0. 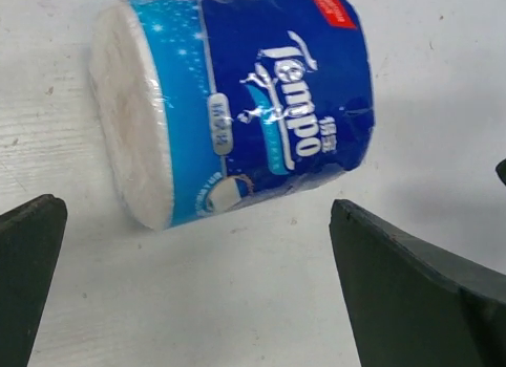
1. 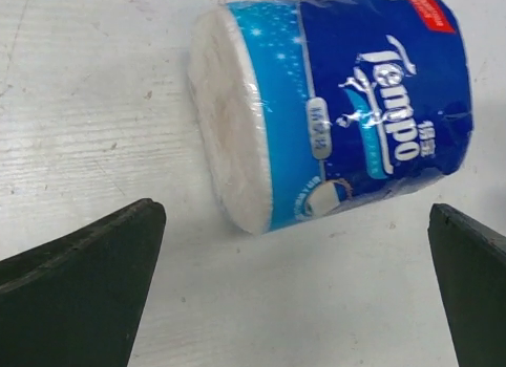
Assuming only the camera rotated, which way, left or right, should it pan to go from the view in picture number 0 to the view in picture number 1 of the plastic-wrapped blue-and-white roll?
Left
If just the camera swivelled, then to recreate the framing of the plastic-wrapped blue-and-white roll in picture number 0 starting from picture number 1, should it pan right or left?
Right
